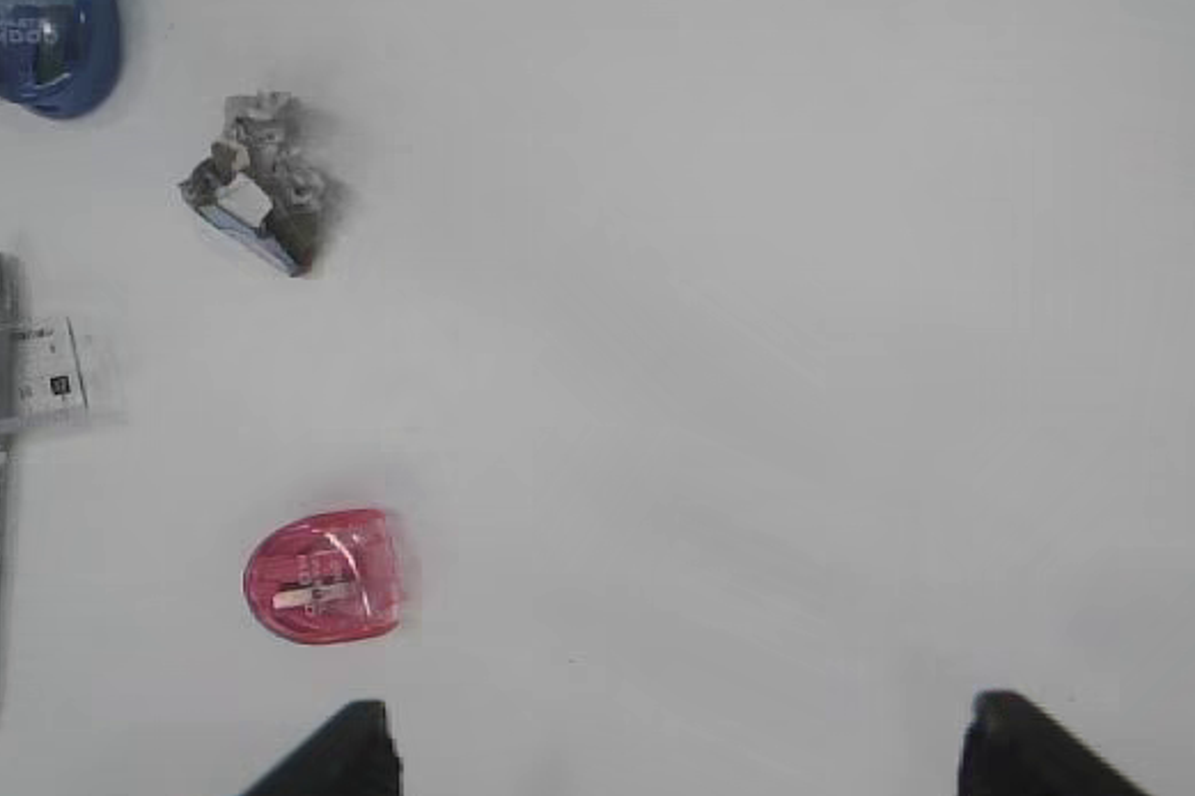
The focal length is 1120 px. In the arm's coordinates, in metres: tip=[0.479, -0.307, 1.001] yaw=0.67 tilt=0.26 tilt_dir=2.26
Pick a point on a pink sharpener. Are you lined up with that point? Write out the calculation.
Pink sharpener: at (329, 579)
Going straight down, the gripper lands at: (661, 458)
Error right in the picture ≈ -0.094 m
Error up in the picture ≈ -0.032 m
Picture right, in the arm's axes = (cos(yaw), sin(yaw)) = (cos(0.67), sin(0.67)) = (0.784, 0.621)
Picture up, in the arm's axes = (-sin(yaw), cos(yaw)) = (-0.621, 0.784)
Move = error right · picture right + error up · picture up = -0.094 · (0.784, 0.621) + (-0.032) · (-0.621, 0.784) = (-0.054, -0.083) m
Target = tip + move = (0.479, -0.307) + (-0.054, -0.083) = (0.425, -0.390) m
Length of the move = √((-0.054)² + (-0.083)²) = 0.099 m
Lined up (within 0.02 m)? 0.099 ≥ 0.02, so no
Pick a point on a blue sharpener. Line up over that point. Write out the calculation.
Blue sharpener: at (42, 44)
Going straight down, the gripper lands at: (661, 458)
Error right in the picture ≈ -0.165 m
Error up in the picture ≈ 0.113 m
Picture right, in the arm's axes = (cos(yaw), sin(yaw)) = (cos(0.67), sin(0.67)) = (0.784, 0.621)
Picture up, in the arm's axes = (-sin(yaw), cos(yaw)) = (-0.621, 0.784)
Move = error right · picture right + error up · picture up = -0.165 · (0.784, 0.621) + 0.113 · (-0.621, 0.784) = (-0.200, -0.014) m
Target = tip + move = (0.479, -0.307) + (-0.200, -0.014) = (0.279, -0.321) m
Length of the move = √((-0.200)² + (-0.014)²) = 0.200 m
Lined up already (within 0.02 m)? 0.200 ≥ 0.02, so no
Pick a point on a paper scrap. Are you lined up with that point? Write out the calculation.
Paper scrap: at (262, 182)
Going straight down, the gripper lands at: (661, 458)
Error right in the picture ≈ -0.107 m
Error up in the picture ≈ 0.077 m
Picture right, in the arm's axes = (cos(yaw), sin(yaw)) = (cos(0.67), sin(0.67)) = (0.784, 0.621)
Picture up, in the arm's axes = (-sin(yaw), cos(yaw)) = (-0.621, 0.784)
Move = error right · picture right + error up · picture up = -0.107 · (0.784, 0.621) + 0.077 · (-0.621, 0.784) = (-0.132, -0.006) m
Target = tip + move = (0.479, -0.307) + (-0.132, -0.006) = (0.347, -0.313) m
Length of the move = √((-0.132)² + (-0.006)²) = 0.132 m
Lined up (within 0.02 m)? 0.132 ≥ 0.02, so no
